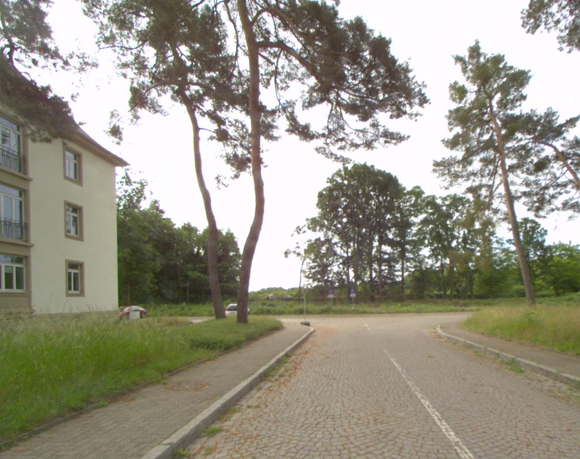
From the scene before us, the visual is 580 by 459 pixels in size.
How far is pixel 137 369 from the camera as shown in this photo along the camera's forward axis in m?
7.32

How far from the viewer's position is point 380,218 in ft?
226

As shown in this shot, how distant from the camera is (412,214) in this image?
72876 mm

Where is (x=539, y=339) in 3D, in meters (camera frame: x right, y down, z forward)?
(7.79, 3.31, 9.84)

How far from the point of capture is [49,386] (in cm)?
546

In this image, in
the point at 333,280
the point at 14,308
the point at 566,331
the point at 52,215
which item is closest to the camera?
the point at 566,331

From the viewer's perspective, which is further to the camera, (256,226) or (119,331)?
(256,226)

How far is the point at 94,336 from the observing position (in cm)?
664

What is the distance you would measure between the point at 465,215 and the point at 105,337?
28.2m

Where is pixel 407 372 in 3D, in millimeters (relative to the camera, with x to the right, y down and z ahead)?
(2779, 3303, 7796)

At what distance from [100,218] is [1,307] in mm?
9239

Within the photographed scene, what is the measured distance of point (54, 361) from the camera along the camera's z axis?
6.00 metres

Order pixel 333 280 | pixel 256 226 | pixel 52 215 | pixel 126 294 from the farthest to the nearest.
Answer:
pixel 333 280 > pixel 126 294 > pixel 52 215 > pixel 256 226

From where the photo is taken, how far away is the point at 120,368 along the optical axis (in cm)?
678

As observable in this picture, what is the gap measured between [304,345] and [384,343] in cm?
320

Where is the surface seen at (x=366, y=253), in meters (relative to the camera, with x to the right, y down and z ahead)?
(15.22, 4.56, 69.31)

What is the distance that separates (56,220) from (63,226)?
625mm

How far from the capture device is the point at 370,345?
12.7 metres

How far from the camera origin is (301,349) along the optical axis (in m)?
13.0

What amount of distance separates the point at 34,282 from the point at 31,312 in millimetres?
1633

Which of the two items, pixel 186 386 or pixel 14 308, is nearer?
pixel 186 386

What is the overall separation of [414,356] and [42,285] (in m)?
21.0
